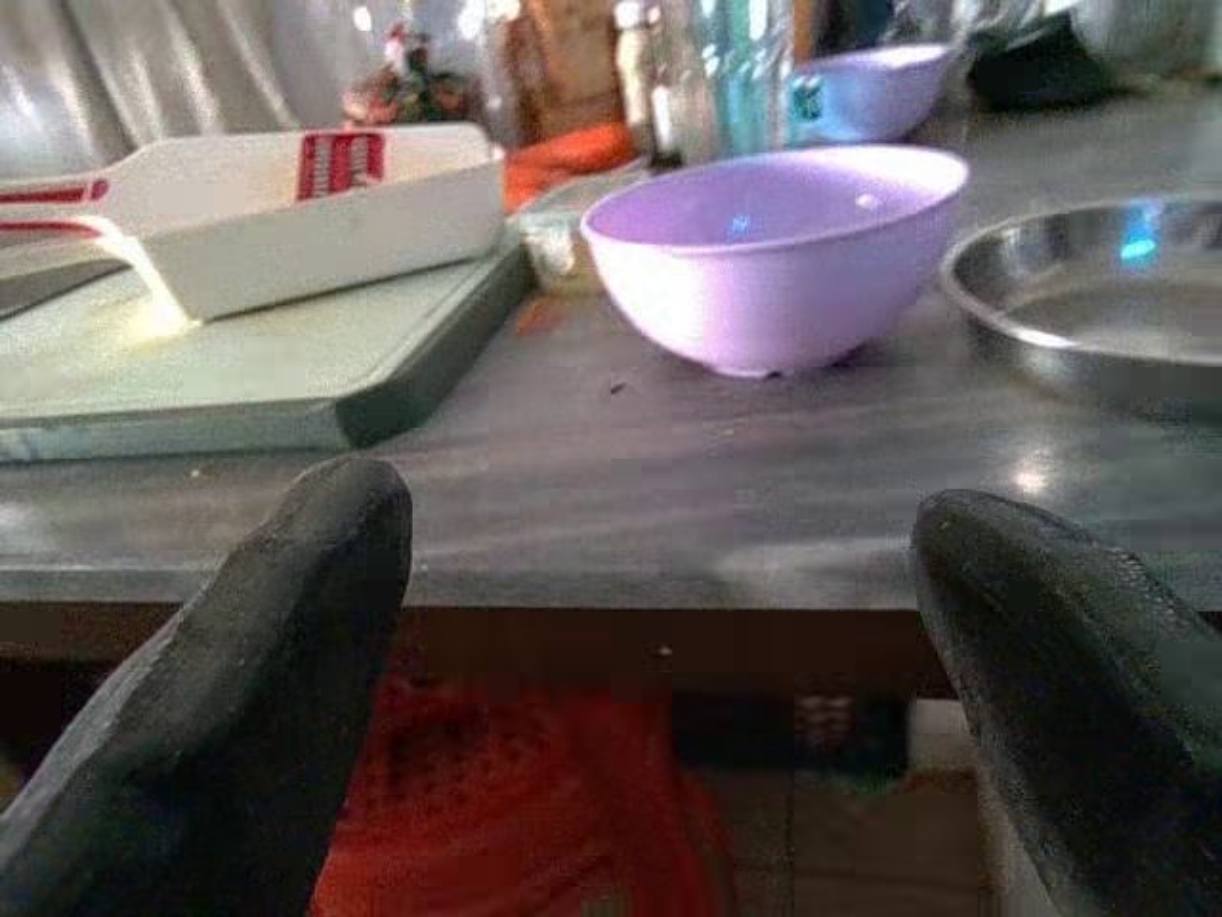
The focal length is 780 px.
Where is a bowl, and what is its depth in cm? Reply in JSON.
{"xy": [774, 249], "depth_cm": 23.4}
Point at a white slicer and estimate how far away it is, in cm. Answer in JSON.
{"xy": [285, 190], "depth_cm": 44.8}
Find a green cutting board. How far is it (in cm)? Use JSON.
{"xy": [228, 363], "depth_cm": 36.9}
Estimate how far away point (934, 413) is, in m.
0.259
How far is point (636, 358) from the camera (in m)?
0.342
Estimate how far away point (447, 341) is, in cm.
35.7
